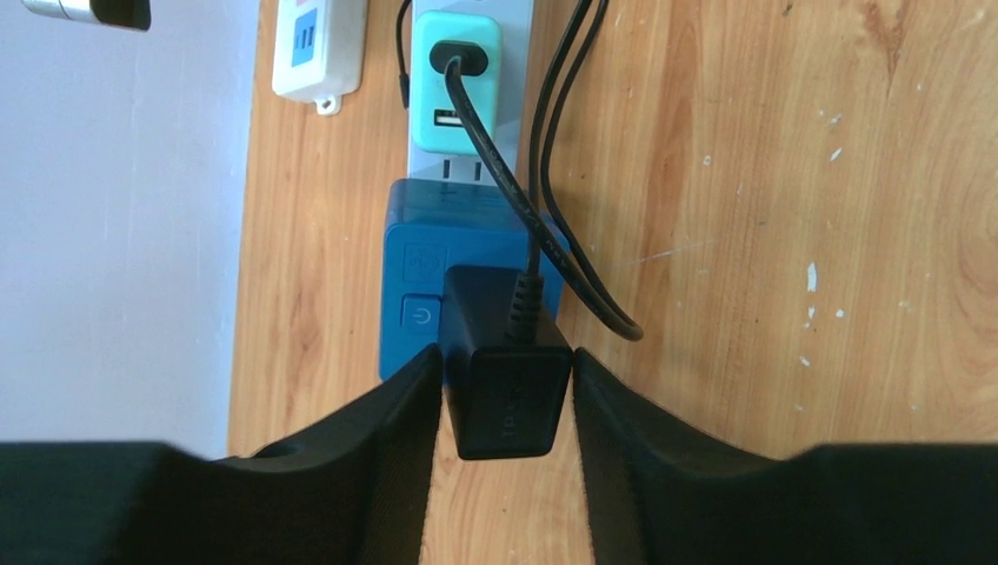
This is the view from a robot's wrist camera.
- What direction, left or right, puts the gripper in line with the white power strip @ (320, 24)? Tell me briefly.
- The white power strip @ (320, 24) is positioned to the gripper's left.
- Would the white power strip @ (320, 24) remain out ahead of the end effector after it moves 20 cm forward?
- yes
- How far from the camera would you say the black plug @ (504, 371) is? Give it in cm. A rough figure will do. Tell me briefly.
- The distance between the lens and the black plug @ (504, 371) is 12 cm.
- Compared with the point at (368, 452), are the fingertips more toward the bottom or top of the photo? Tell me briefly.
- The fingertips are closer to the top edge than the point at (368, 452).
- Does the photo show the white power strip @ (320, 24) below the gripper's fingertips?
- No.
